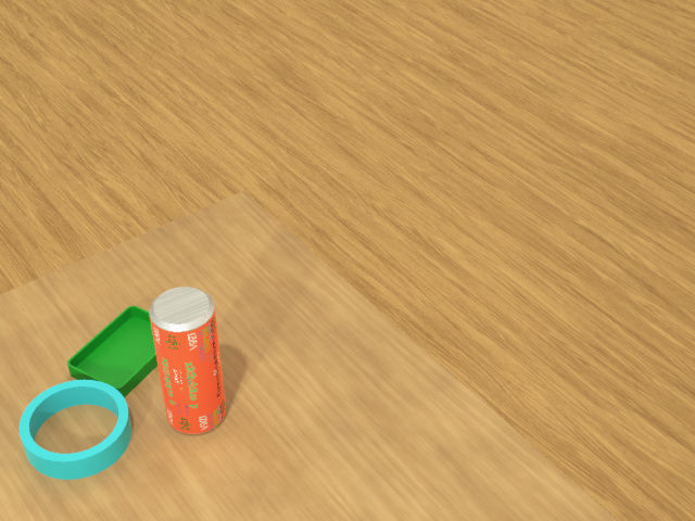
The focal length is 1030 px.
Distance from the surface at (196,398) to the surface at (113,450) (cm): 8.3cm
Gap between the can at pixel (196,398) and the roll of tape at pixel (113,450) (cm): 3.1cm
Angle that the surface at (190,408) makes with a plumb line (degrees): 0°
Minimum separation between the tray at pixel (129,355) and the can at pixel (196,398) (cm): 4.2cm
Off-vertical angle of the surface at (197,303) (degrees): 90°
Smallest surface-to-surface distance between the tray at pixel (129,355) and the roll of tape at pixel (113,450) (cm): 0.5cm
